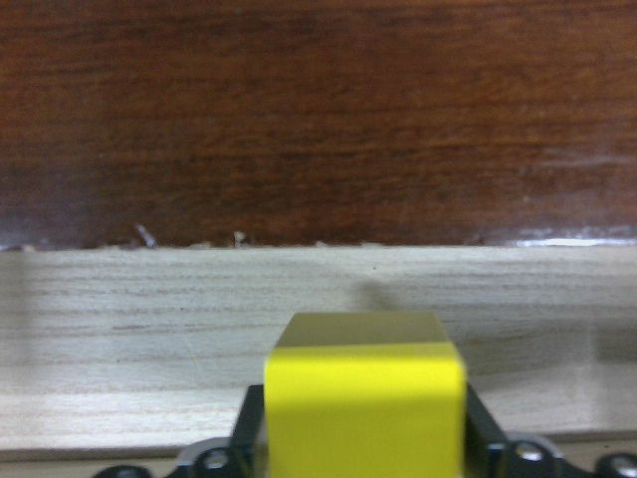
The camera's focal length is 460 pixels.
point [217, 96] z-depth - 3.9 inches
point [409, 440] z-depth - 4.3 inches
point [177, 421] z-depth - 7.6 inches
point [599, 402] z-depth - 7.8 inches
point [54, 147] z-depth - 3.9 inches
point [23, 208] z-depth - 3.9 inches
